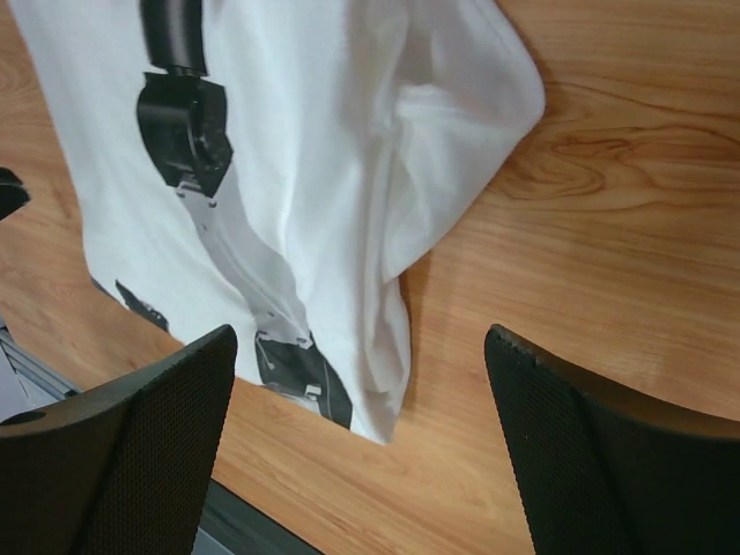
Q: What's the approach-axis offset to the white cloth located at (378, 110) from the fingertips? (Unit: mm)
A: 52
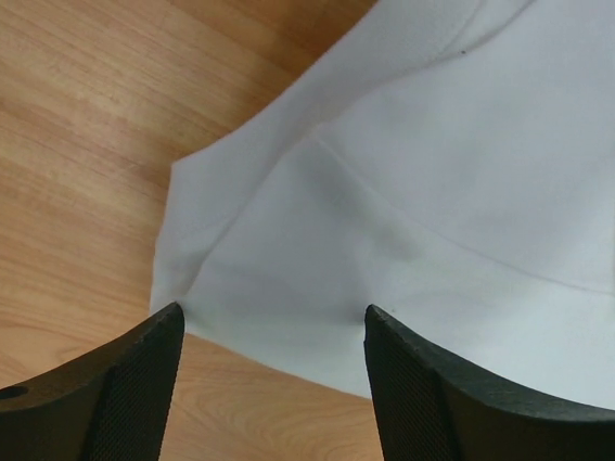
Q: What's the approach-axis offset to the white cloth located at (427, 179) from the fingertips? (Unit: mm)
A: 36
